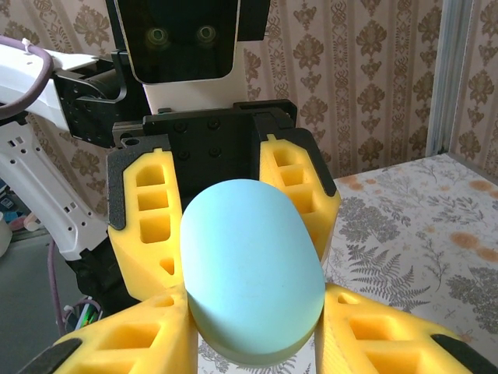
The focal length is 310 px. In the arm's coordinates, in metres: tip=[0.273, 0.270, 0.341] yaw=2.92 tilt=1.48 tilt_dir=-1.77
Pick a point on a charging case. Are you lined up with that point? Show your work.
Charging case: at (253, 273)
Spot straight below the gripper: (255, 302)
Error right in the image ≈ 0.003 m
Error up in the image ≈ -0.003 m
Image right, in the arm's axes = (cos(yaw), sin(yaw)) = (cos(2.92), sin(2.92)) = (-0.976, 0.220)
Image up, in the arm's axes = (-sin(yaw), cos(yaw)) = (-0.220, -0.976)
Move = error right × image right + error up × image up = 0.003 × (-0.976, 0.220) + (-0.003) × (-0.220, -0.976) = (-0.002, 0.004) m
Goal = tip + move = (0.273, 0.270) + (-0.002, 0.004) = (0.271, 0.274) m
Length of the move = √((-0.002)² + 0.004²) = 0.004 m
Lined up (within 0.02 m)? 0.004 < 0.02, so yes
